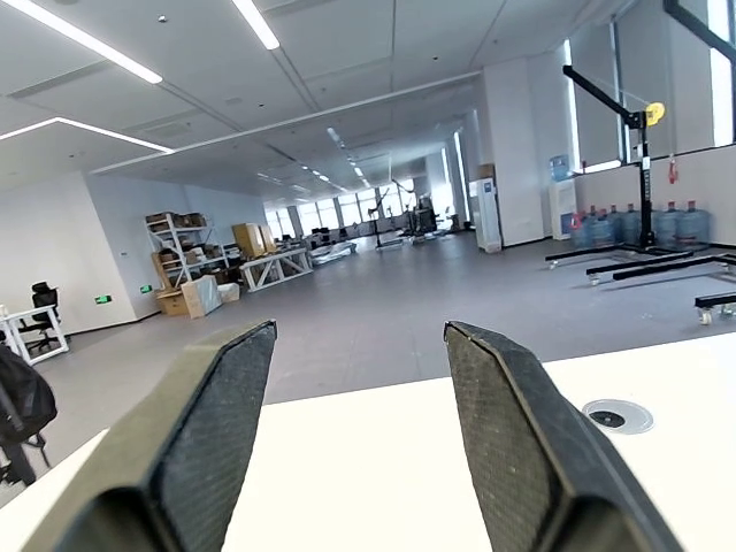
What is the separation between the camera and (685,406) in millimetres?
318

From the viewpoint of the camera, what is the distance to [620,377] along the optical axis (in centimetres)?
37.8

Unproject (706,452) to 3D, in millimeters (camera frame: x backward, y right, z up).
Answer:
(-268, 264, -118)

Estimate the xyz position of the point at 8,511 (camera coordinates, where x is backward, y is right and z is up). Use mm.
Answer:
(-383, -411, -240)

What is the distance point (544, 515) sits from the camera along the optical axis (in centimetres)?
5.6

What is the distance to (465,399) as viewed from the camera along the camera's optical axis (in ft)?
0.272

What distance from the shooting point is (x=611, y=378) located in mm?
379

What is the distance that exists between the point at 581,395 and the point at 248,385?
1.271ft

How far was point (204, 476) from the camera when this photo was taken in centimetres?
6.3

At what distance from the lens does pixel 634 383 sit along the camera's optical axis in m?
0.366

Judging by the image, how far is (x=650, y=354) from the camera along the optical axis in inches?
16.54

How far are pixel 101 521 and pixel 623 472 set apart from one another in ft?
0.268

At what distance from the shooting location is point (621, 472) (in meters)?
0.054

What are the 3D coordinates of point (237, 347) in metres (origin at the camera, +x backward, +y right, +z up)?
(-0.077, -0.029, -0.010)

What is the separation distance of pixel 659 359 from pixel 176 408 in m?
0.497

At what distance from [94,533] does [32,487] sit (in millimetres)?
556
